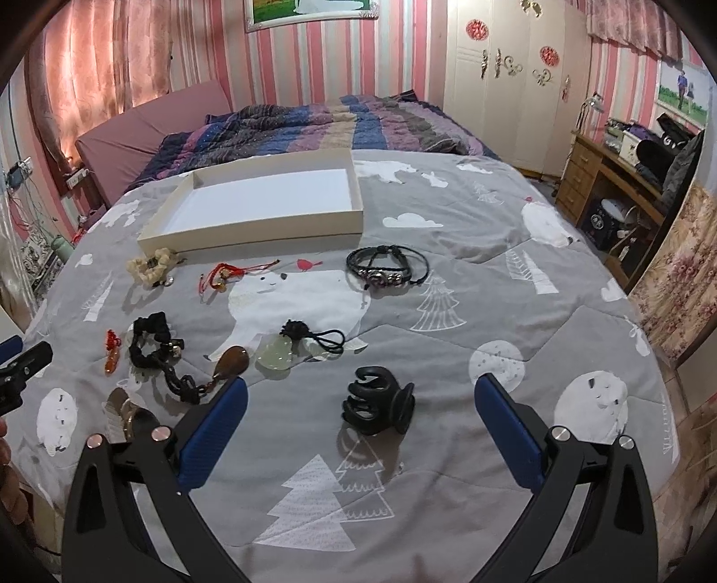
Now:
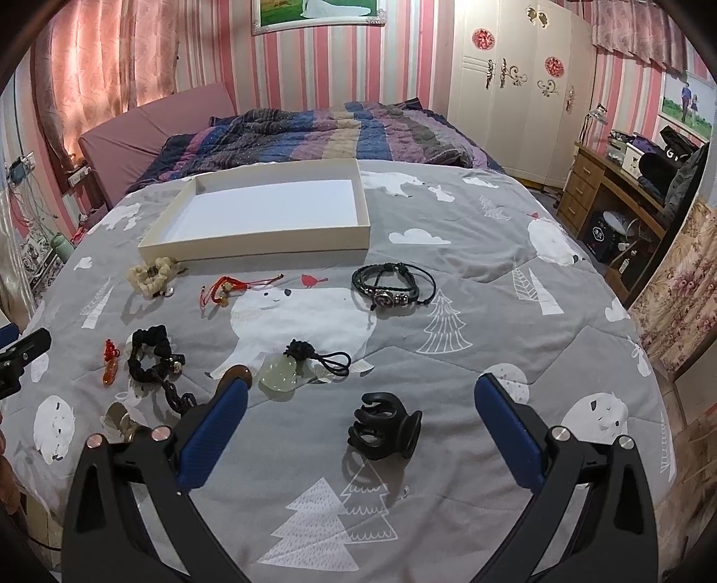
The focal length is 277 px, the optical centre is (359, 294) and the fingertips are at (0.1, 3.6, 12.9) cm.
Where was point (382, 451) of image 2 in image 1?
[376, 425]
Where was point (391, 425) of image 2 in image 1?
[384, 399]
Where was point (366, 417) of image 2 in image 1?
[359, 390]
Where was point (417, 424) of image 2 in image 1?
[409, 397]
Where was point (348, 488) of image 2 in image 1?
[343, 465]
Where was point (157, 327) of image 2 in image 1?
[157, 314]
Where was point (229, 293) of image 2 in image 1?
[227, 279]
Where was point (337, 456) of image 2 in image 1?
[332, 432]
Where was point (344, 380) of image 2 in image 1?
[339, 358]
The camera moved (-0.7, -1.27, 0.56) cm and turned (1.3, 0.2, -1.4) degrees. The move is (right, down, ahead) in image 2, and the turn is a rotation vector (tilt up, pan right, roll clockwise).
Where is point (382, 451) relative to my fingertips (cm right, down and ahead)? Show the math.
Match in image 1: (376, 425)
Lens distortion: too large to triangulate
Depth ≈ 16.1 cm
Right of the camera ≈ 1.5 cm
Down from the camera ≈ 10.3 cm
From the fingertips = (right, down, depth) - fingertips = (1.5, 10.3, 16.1) - (0.1, 3.6, 12.9) = (1.4, 6.7, 3.2) cm
Would the fingertips close on that exact spot? no
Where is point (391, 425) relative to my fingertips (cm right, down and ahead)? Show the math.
Match in image 1: (384, 399)
Lens distortion: too large to triangulate
Depth ≈ 16.6 cm
Right of the camera ≈ 2.1 cm
Down from the camera ≈ 8.6 cm
From the fingertips = (right, down, depth) - fingertips = (2.1, 8.6, 16.6) - (0.1, 3.6, 12.9) = (2.0, 5.0, 3.7) cm
Would the fingertips close on that exact spot? no
